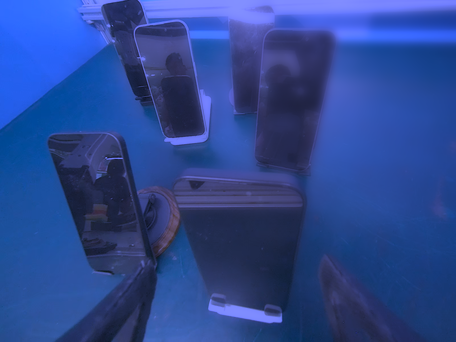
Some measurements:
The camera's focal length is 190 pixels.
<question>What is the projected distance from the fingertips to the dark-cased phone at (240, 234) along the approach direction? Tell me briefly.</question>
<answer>24 mm forward.</answer>
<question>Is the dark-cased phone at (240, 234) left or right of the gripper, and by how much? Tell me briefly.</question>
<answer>Looks like 5 mm to the right.</answer>
